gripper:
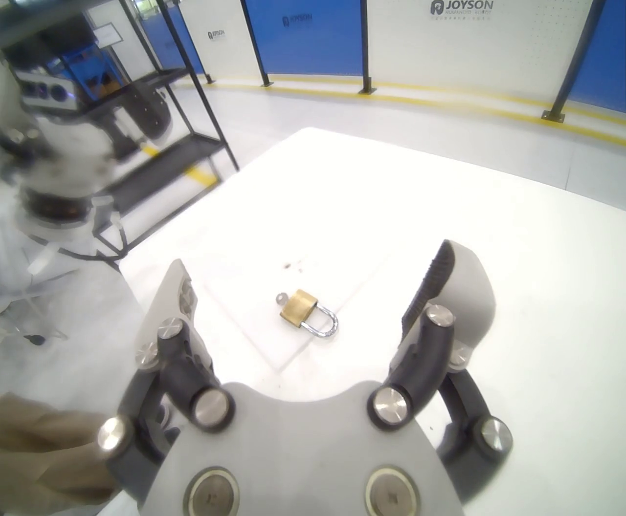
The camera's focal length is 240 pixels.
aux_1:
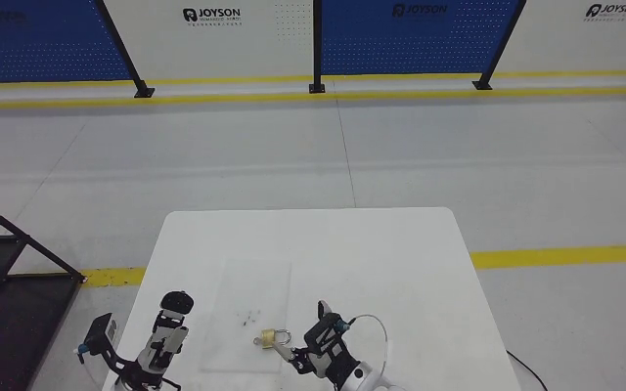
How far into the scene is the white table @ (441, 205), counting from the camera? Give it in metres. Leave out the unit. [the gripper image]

0.397

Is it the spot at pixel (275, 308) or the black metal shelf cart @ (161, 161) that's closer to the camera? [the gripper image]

spot at pixel (275, 308)

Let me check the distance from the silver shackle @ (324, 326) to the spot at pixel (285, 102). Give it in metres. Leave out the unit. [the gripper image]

2.670

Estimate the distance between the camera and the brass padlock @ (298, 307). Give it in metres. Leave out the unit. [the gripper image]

0.314

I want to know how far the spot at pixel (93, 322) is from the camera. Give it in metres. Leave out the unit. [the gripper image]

1.221

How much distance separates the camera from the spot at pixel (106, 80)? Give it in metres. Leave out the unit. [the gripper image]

2.684

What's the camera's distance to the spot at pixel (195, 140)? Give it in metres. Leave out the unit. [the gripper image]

1.204

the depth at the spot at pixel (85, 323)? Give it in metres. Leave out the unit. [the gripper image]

1.227

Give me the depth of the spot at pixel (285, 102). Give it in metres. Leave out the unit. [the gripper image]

2.422

